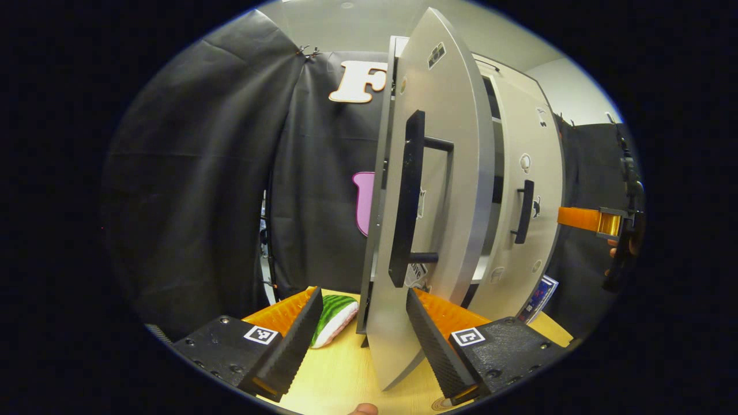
### What's the z-distance of the spot at pixel (x=452, y=227) from the camera? Measure in cm. No need to be exact. Digits only.
12

### dist the watermelon-slice toy seen at (x=334, y=317) to the spot at pixel (x=452, y=227)? Measure in cm. No need to be exact. Digits only.
50

### Measure how much further back the spot at pixel (x=323, y=275) is relative to the spot at pixel (x=456, y=314). Measure in cm. No need to be exact. Digits only.
64

### Give an estimate of the distance between the spot at pixel (x=338, y=327) and the spot at pixel (x=398, y=72). Measure in cm. No need to be exact. Digits only.
77

### Tell me how far into the scene the spot at pixel (x=348, y=200) sits, measured from the camera. Measure in cm. No need to be exact. Digits only.
67

